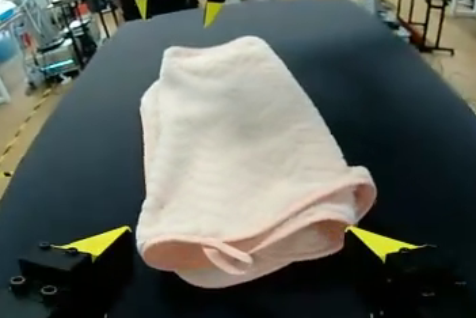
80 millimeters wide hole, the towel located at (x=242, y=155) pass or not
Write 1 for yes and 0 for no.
0
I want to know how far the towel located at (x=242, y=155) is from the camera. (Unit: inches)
10.2 inches
